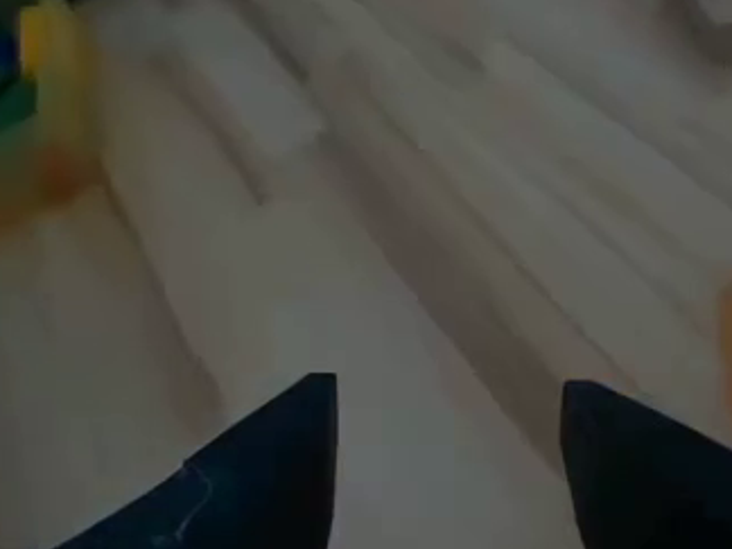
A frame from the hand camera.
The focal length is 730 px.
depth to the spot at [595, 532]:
9.2 cm
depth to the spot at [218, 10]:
55.6 cm
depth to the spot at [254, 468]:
7.4 cm
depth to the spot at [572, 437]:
10.1 cm
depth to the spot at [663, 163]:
36.6 cm
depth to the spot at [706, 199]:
34.8 cm
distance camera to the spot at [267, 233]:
41.9 cm
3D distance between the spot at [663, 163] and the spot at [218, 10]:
35.3 cm
